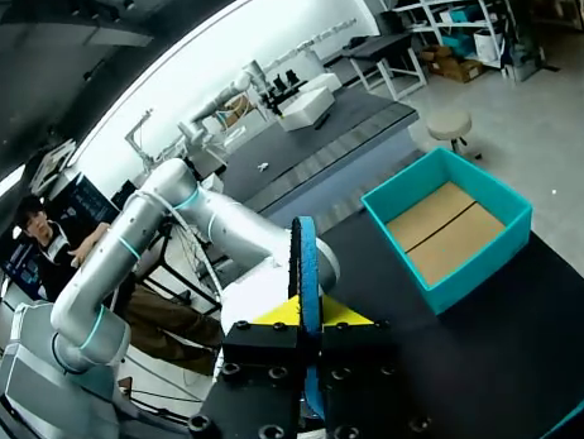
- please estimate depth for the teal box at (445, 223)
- That's 66.4 cm.
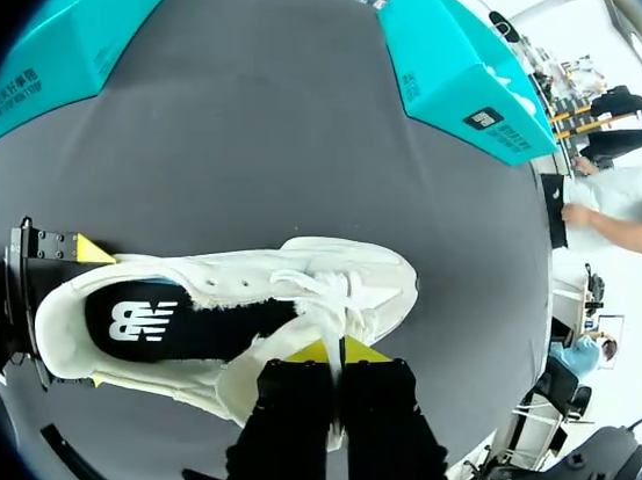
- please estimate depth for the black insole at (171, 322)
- That's 14.3 cm.
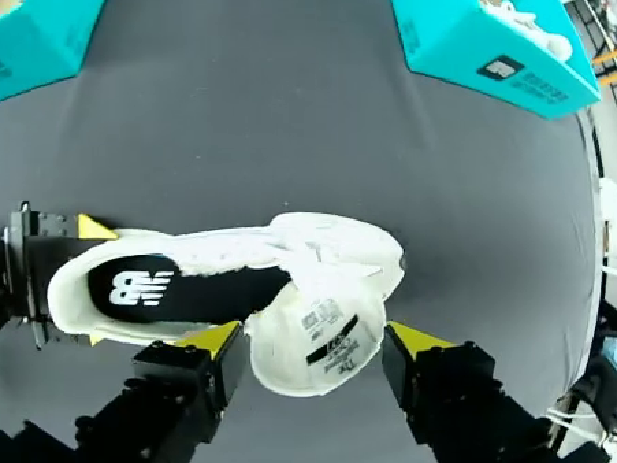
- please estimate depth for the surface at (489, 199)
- That's 33.4 cm.
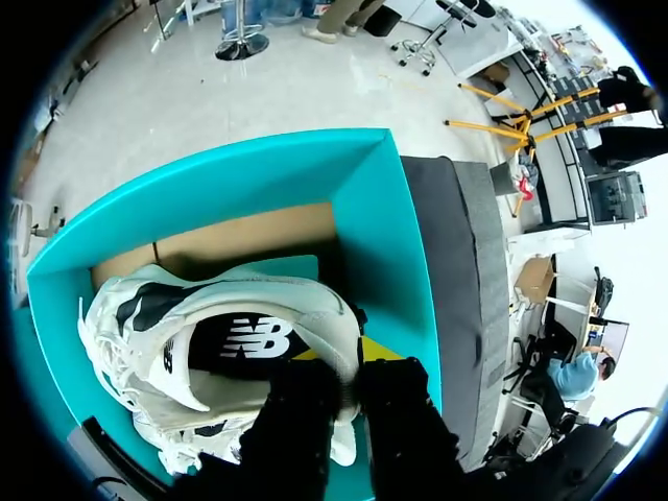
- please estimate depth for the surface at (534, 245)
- That's 123.9 cm.
